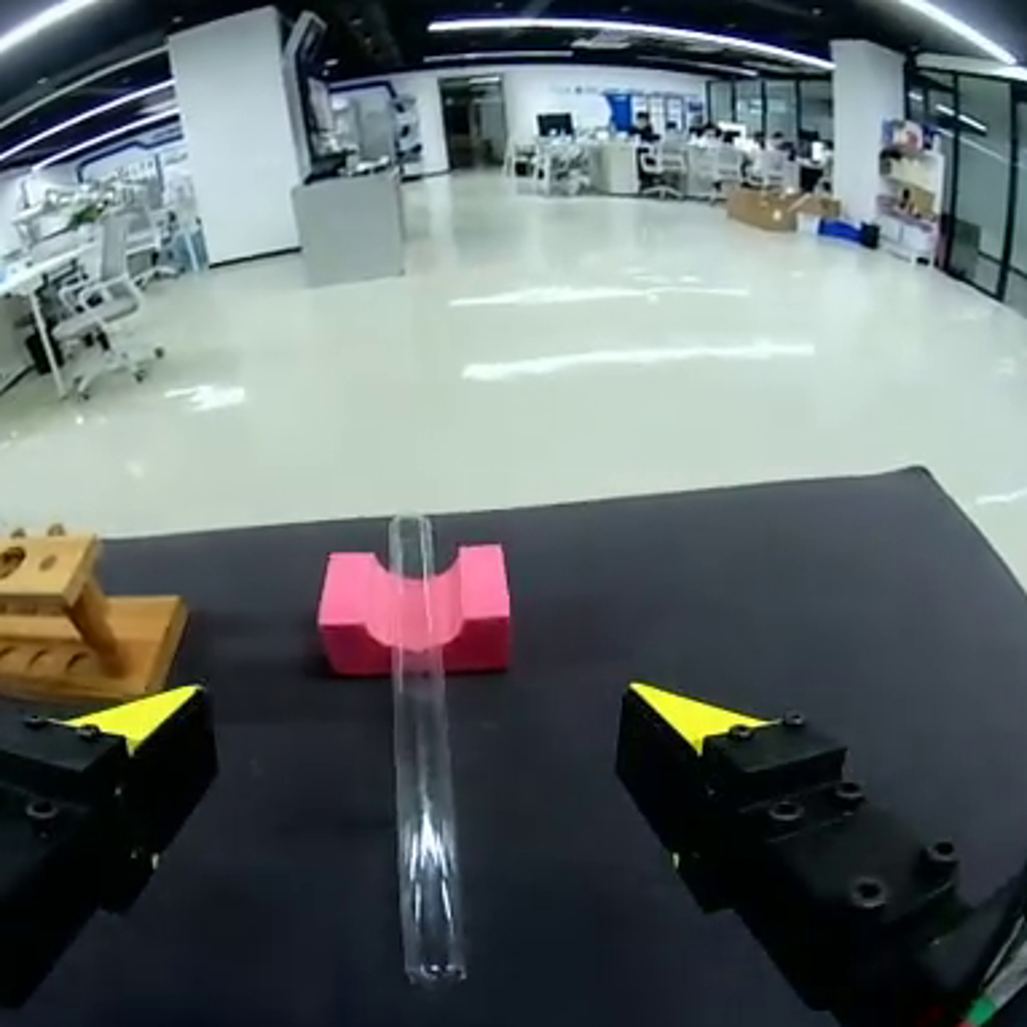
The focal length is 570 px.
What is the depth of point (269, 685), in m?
0.242
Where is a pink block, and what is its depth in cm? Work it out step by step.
Position in the image: (368, 601)
Edge pixels: (319, 617), (507, 607)
Span in the image = sqrt((507 - 319)**2 + (617 - 607)**2) = 188 px
Physical span ~ 7.6 cm
Distance from the camera = focal length * physical span / span in the image = 570 * 7.6 / 188 = 23.0 cm
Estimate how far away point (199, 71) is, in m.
3.474
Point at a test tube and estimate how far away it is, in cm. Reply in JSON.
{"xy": [433, 942], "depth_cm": 14.2}
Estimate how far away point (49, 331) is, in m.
2.741
